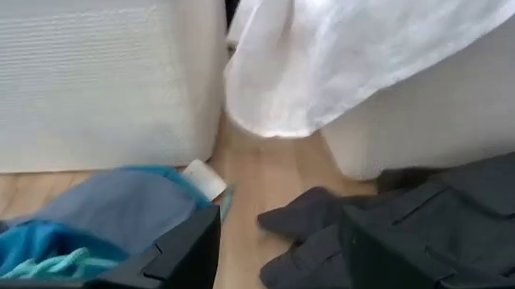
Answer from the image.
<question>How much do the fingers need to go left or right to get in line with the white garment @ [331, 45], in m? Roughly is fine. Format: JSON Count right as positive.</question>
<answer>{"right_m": 0.04}</answer>
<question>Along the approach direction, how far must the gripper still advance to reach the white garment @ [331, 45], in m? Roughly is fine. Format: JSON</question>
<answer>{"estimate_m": 0.13}</answer>
